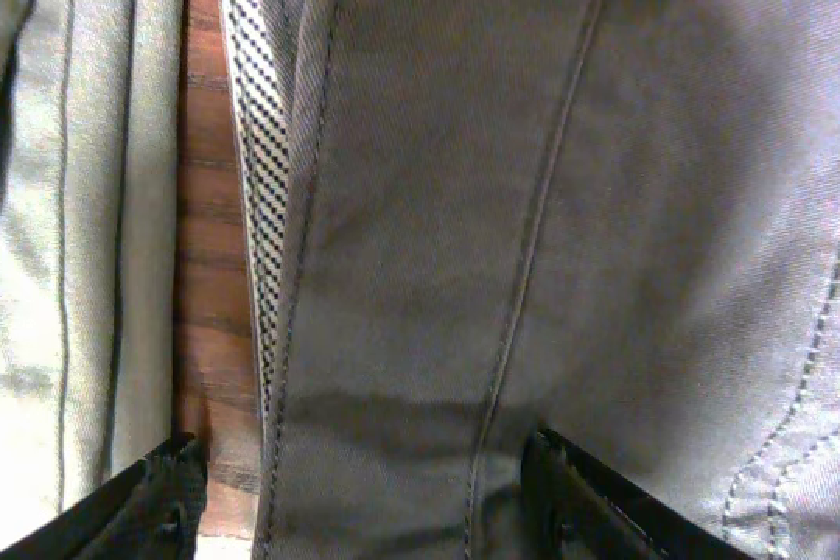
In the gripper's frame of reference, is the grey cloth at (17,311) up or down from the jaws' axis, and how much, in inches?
up by 1.2 in
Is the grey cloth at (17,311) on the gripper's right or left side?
left
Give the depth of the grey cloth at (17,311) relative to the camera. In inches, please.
around 3.3 in
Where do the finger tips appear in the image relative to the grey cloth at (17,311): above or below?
below
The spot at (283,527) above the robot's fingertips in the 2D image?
no
